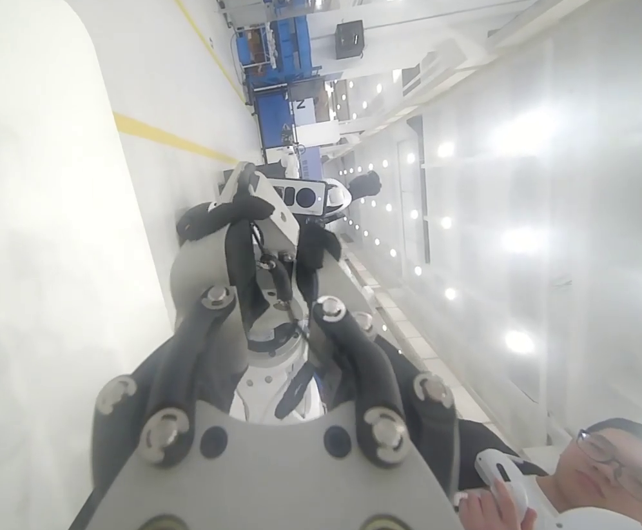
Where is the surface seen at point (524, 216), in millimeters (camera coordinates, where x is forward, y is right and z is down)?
(4793, 3020, -795)

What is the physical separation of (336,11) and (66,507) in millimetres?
6486

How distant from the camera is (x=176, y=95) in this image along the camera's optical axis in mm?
2151

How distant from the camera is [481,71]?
4.97 m

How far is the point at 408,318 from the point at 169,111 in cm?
670.1

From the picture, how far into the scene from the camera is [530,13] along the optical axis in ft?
13.30

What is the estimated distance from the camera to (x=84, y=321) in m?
0.33

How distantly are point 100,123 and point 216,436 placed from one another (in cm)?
51.1

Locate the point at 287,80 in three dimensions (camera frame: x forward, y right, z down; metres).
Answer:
(5.254, -0.688, -3.656)

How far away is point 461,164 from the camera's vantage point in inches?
223.69

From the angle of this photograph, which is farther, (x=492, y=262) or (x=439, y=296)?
(x=439, y=296)

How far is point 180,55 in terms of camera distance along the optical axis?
2323mm

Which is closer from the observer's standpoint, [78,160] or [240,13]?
[78,160]

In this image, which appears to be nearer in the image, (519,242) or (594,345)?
(594,345)

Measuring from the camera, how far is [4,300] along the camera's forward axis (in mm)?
233

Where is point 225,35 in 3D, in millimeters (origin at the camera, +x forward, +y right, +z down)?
(4143, -1568, -3772)

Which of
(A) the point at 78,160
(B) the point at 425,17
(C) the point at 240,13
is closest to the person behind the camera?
(A) the point at 78,160

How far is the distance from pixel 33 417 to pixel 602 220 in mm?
5194

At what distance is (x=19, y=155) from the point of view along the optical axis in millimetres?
251

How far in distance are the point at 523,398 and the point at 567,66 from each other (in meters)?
4.97

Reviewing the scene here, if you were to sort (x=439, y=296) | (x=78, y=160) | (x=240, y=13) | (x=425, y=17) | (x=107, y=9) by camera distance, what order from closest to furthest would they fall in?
(x=78, y=160), (x=107, y=9), (x=240, y=13), (x=425, y=17), (x=439, y=296)

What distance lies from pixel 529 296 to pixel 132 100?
5703mm

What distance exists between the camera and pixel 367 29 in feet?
15.68
